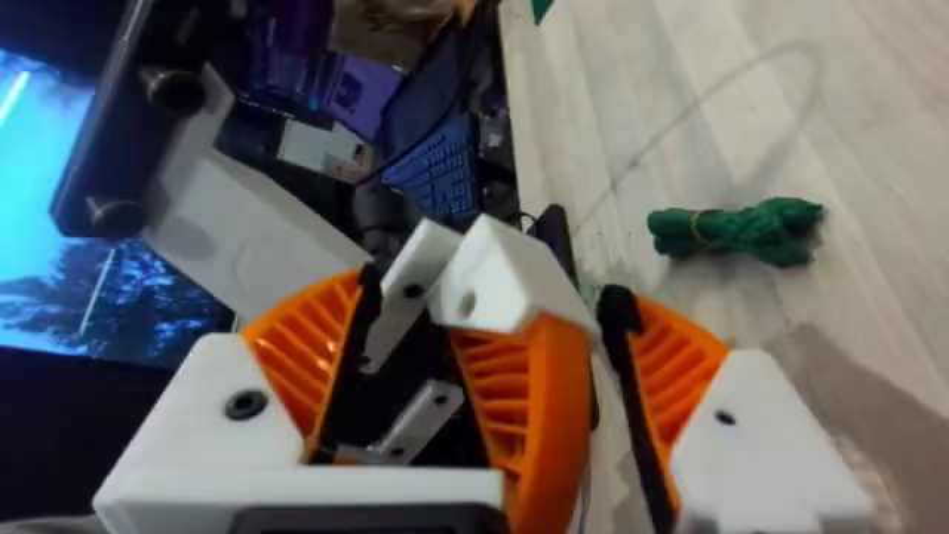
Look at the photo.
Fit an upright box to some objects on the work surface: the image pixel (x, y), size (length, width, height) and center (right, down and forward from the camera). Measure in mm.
green rope bundle: [777, 232]; [87, 30, 28]; [132, -19, 285] mm

